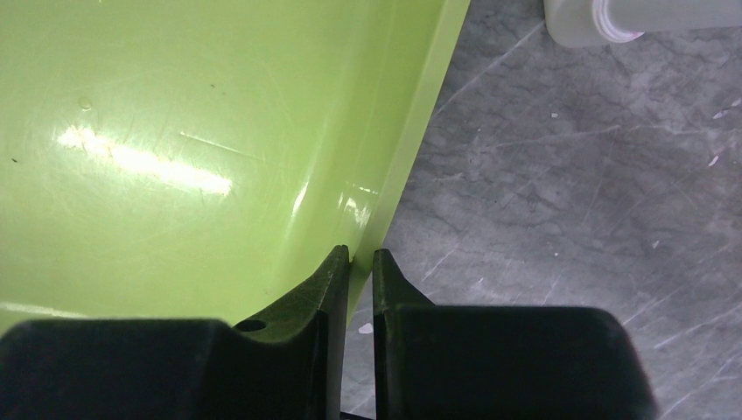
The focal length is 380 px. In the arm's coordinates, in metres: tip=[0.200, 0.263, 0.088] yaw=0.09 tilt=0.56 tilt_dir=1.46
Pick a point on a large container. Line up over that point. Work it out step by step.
Large container: at (214, 120)
Spot straight below the gripper: (352, 199)
Offset right in the picture ≈ -0.070 m
Offset up in the picture ≈ 0.046 m
Picture right, in the arm's axes = (cos(yaw), sin(yaw)) = (cos(0.09), sin(0.09)) = (0.996, 0.090)
Picture up, in the arm's axes = (-sin(yaw), cos(yaw)) = (-0.090, 0.996)
Move = offset right × picture right + offset up × picture up = -0.070 × (0.996, 0.090) + 0.046 × (-0.090, 0.996) = (-0.074, 0.040) m
Goal = tip + move = (0.200, 0.263) + (-0.074, 0.040) = (0.126, 0.303) m
Length of the move = √((-0.074)² + 0.040²) = 0.084 m
Lined up to begin with (within 0.02 m)? 0.084 ≥ 0.02, so no
